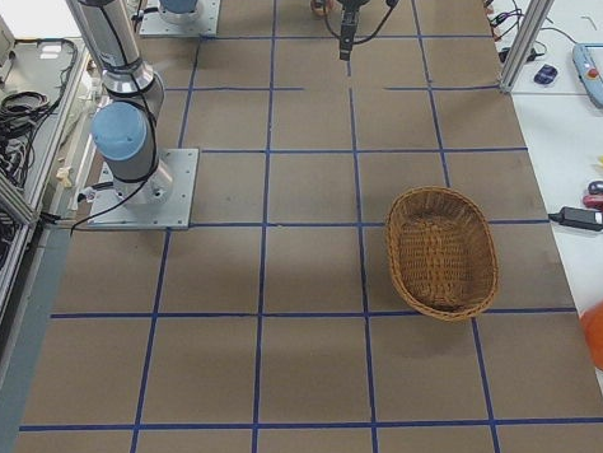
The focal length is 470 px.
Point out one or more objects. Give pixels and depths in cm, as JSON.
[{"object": "black power adapter", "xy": [569, 214], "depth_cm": 125.8}]
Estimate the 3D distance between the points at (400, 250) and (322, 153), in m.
0.368
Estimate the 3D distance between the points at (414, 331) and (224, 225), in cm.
53.0
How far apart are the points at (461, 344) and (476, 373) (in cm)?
6.8
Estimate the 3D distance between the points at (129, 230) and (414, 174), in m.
0.758
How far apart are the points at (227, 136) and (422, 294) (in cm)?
70.1
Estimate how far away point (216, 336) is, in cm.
104.2
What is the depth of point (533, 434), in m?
0.933
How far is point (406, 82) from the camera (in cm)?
144.1
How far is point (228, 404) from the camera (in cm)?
96.9
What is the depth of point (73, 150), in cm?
235.4
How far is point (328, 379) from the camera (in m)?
0.993
